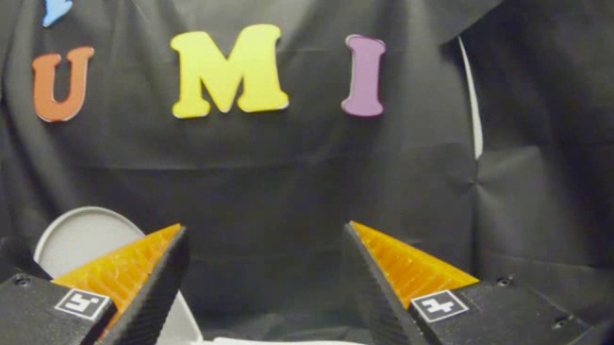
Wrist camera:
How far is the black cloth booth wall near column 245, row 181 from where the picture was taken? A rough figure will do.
100 cm

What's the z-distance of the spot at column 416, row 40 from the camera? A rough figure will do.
92 cm

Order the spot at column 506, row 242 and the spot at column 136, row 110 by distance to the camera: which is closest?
The spot at column 506, row 242

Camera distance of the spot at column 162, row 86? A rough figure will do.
90 cm

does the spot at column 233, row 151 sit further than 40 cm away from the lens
Yes

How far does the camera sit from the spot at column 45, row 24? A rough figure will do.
75 cm

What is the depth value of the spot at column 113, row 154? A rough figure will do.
93 cm

